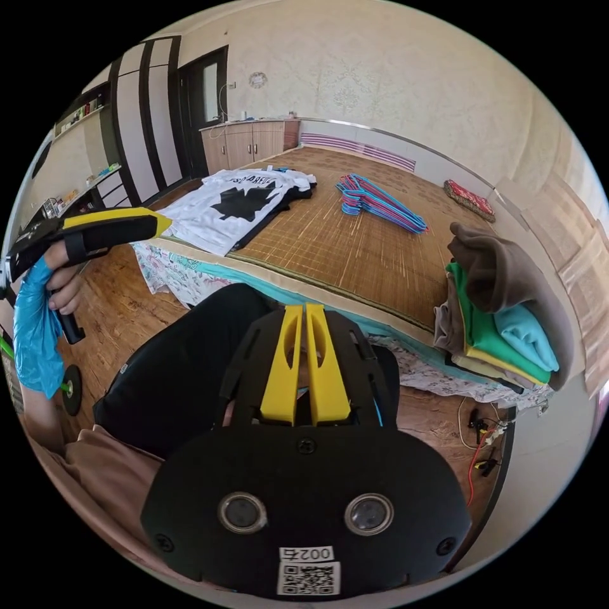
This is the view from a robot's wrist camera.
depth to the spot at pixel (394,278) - 45.4 centimetres.
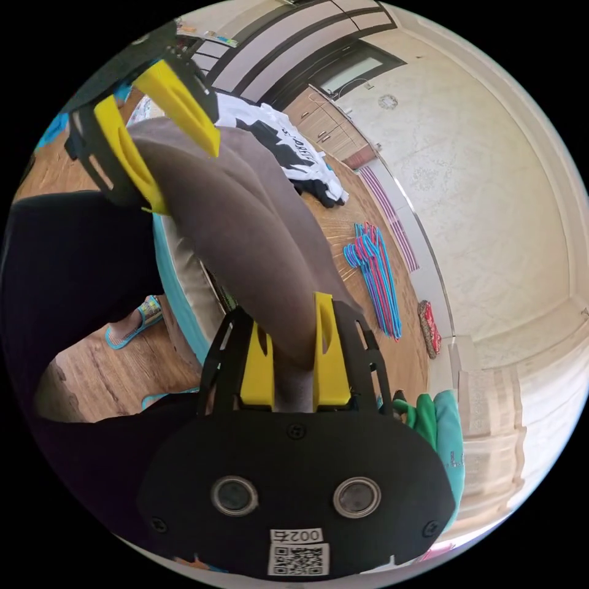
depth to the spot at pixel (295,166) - 41.9 centimetres.
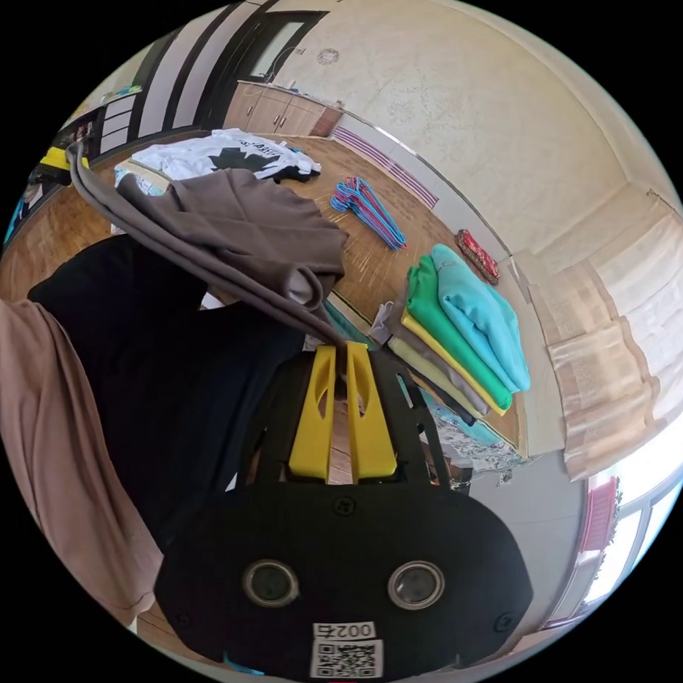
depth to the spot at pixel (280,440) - 6.4 centimetres.
